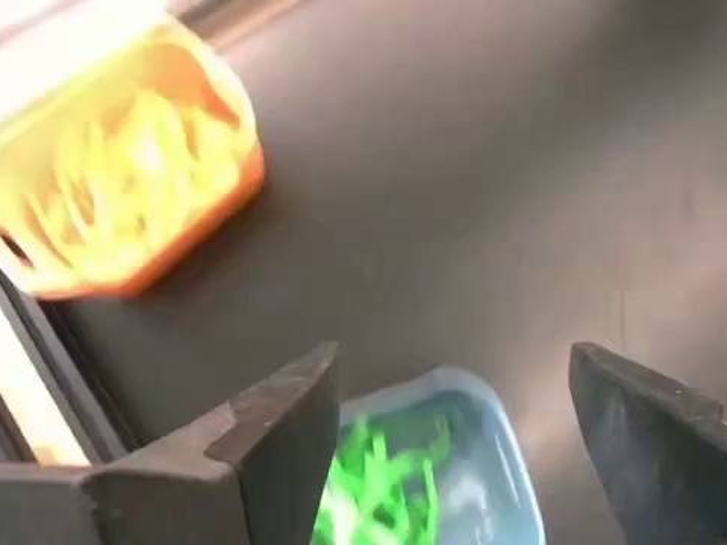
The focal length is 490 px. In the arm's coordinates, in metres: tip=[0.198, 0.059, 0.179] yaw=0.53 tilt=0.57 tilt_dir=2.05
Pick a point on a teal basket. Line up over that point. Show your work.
Teal basket: pixel (492, 439)
Where the gripper would land: (421, 379)
Offset right in the picture ≈ 0.036 m
Offset up in the picture ≈ -0.032 m
Picture right, in the arm's axes = (cos(yaw), sin(yaw)) = (cos(0.53), sin(0.53)) = (0.863, 0.506)
Picture up, in the arm's axes = (-sin(yaw), cos(yaw)) = (-0.506, 0.863)
Move = offset right · picture right + offset up · picture up = 0.036 · (0.863, 0.506) + (-0.032) · (-0.506, 0.863) = (0.047, -0.009) m
New position = tip + move = (0.198, 0.059) + (0.047, -0.009) = (0.245, 0.050) m
Distance to move = √(0.047² + (-0.009)²) = 0.048 m
Lined up to begin with (within 0.02 m)? 0.048 ≥ 0.02, so no
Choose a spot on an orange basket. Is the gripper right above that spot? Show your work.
Orange basket: pixel (105, 167)
Where the gripper would land: (421, 379)
Offset right in the picture ≈ -0.194 m
Offset up in the picture ≈ 0.126 m
Picture right, in the arm's axes = (cos(yaw), sin(yaw)) = (cos(0.53), sin(0.53)) = (0.863, 0.506)
Picture up, in the arm's axes = (-sin(yaw), cos(yaw)) = (-0.506, 0.863)
Move = offset right · picture right + offset up · picture up = -0.194 · (0.863, 0.506) + 0.126 · (-0.506, 0.863) = (-0.231, 0.011) m
New position = tip + move = (0.198, 0.059) + (-0.231, 0.011) = (-0.033, 0.070) m
Distance to move = √((-0.231)² + 0.011²) = 0.231 m
Lined up (within 0.02 m)? 0.231 ≥ 0.02, so no
